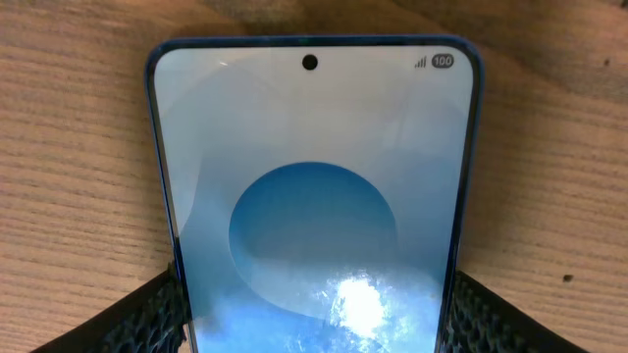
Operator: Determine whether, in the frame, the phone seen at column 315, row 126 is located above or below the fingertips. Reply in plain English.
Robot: In the frame, the phone seen at column 315, row 126 is above the fingertips.
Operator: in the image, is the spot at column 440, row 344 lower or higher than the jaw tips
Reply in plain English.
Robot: In the image, the spot at column 440, row 344 appears lower than the jaw tips.
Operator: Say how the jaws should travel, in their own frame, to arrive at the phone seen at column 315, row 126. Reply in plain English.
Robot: 0.001 m right, 0.050 m up and 0.002 m forward to reach the phone.
